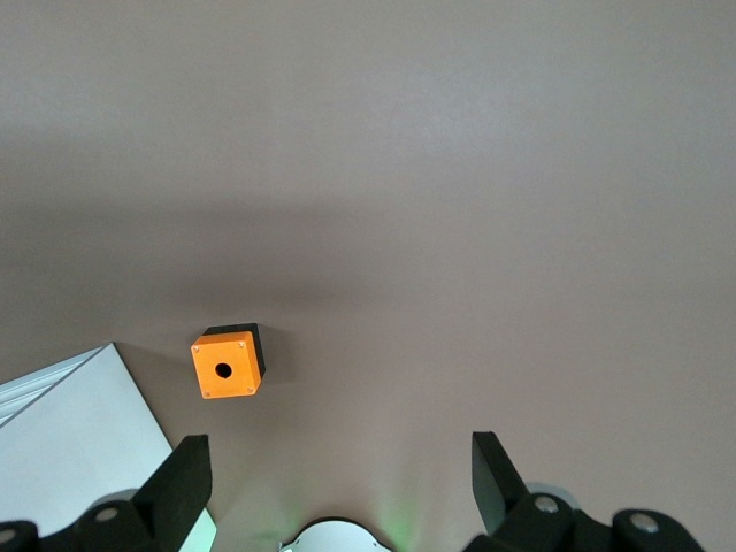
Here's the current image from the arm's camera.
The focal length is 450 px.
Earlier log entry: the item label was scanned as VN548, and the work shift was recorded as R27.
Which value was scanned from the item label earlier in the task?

It was VN548.

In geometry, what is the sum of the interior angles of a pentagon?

540 degrees

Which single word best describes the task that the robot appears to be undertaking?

Grasping

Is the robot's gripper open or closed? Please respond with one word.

Open

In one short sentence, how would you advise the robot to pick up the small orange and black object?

Align the fingers with two opposite sides of it and close them gently.

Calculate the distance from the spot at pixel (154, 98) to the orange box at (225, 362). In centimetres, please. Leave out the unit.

34.1

